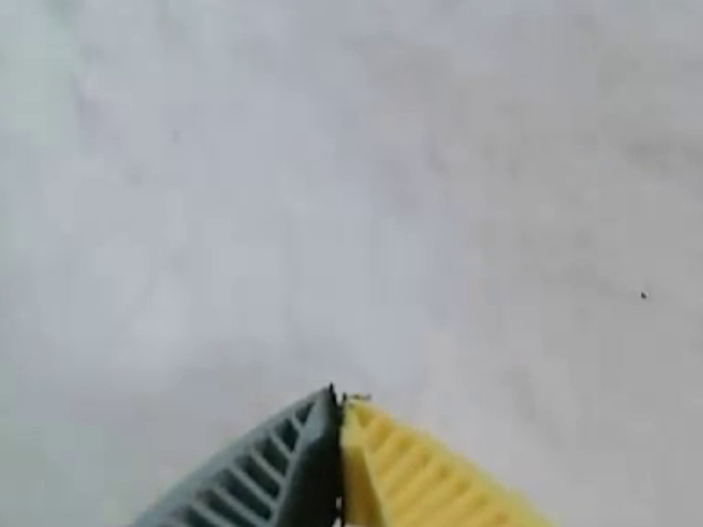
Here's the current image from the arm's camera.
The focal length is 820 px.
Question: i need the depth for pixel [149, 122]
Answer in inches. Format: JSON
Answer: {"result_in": 6.5}

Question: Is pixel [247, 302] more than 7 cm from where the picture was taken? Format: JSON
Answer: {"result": true}

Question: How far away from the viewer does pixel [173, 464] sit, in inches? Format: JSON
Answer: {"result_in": 5.8}

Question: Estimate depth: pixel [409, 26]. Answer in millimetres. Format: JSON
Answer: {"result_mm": 163}

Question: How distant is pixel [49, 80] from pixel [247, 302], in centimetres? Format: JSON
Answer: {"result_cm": 6.3}

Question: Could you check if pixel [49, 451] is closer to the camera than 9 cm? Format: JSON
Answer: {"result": false}

